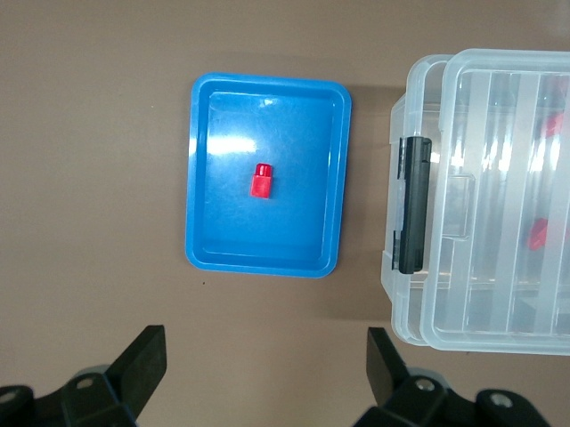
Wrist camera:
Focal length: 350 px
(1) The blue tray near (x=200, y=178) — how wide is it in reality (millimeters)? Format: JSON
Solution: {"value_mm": 268}
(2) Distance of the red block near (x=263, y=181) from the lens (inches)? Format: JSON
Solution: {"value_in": 22.7}
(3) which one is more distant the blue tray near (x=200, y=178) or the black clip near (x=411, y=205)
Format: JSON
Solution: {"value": "blue tray"}
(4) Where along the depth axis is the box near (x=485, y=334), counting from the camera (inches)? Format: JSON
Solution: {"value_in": 19.9}
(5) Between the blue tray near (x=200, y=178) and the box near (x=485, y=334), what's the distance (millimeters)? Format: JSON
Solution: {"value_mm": 512}
